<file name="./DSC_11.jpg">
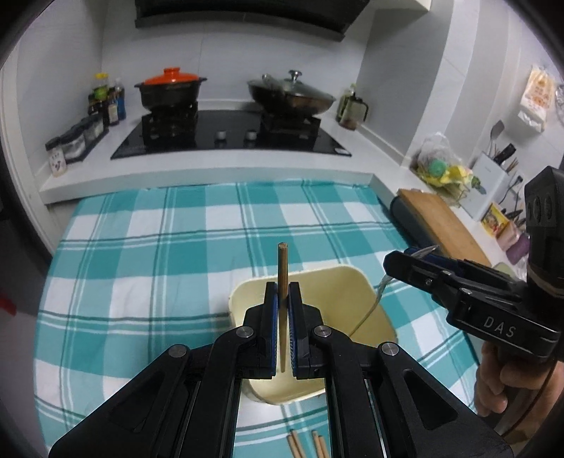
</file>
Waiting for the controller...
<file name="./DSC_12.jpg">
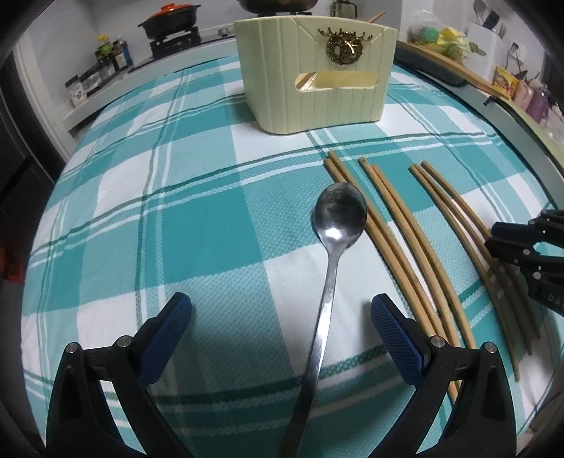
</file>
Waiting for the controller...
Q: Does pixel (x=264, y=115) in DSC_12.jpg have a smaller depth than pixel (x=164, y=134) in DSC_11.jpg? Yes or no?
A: Yes
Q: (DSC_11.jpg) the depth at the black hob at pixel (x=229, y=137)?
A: 605mm
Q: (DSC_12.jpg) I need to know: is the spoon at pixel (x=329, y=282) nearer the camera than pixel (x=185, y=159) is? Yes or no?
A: Yes
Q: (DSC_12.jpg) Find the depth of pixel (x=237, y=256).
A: 142mm
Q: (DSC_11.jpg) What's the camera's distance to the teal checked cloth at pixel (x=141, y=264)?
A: 327mm
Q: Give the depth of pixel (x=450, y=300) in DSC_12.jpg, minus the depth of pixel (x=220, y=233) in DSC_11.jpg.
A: -303mm
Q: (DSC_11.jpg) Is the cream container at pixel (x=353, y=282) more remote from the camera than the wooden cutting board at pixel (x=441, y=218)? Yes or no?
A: No
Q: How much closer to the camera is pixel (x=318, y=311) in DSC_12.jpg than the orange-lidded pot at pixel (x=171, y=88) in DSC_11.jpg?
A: 362mm
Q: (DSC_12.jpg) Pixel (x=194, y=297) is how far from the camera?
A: 128mm
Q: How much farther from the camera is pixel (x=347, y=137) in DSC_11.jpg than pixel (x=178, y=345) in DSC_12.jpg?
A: 727mm
